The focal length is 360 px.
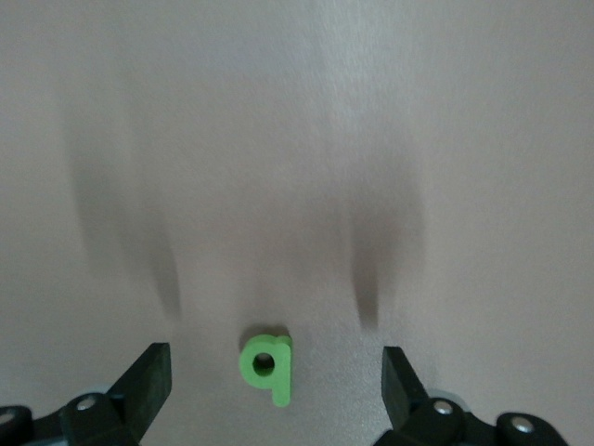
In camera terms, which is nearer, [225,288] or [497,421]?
[497,421]

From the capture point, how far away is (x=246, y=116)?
162 millimetres

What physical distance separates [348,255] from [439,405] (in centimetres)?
7.7

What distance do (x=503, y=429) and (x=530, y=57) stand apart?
146 mm

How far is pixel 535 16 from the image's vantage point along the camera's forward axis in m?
0.15

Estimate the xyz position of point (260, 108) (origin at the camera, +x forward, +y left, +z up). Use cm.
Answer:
(16.1, 1.8, 5.3)

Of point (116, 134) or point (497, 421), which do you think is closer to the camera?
point (497, 421)

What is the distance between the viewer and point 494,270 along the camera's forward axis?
16.7cm

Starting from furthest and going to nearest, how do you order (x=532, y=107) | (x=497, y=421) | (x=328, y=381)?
(x=328, y=381) > (x=532, y=107) > (x=497, y=421)

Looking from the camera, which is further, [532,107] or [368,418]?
[368,418]

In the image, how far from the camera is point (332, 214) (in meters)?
0.17

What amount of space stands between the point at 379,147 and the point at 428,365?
10.8 centimetres

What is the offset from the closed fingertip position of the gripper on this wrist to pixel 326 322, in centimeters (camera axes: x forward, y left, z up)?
(1.0, -2.3, 1.6)

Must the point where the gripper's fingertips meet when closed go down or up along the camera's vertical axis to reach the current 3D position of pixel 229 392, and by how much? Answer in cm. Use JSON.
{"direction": "down", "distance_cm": 2.2}

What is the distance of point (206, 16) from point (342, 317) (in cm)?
15.0

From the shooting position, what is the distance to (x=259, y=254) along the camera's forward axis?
17.1 centimetres

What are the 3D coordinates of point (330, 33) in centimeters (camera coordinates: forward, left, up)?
(15.5, -1.3, 8.4)

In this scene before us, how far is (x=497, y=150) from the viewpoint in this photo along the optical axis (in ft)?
0.52

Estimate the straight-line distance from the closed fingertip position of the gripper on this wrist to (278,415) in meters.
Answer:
0.04

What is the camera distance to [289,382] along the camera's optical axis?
17.3 centimetres

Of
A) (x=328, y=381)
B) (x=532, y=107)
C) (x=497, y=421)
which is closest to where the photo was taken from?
(x=497, y=421)

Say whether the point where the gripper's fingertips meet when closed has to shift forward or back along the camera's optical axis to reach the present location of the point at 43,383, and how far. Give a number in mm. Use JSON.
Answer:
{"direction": "forward", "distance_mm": 23}

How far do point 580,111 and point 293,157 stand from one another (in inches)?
4.97

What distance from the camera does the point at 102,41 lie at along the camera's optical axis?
160 millimetres

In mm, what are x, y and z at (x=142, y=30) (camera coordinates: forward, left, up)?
(159, 70, 87)

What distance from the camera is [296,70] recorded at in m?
0.16

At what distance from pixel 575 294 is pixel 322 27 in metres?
0.17
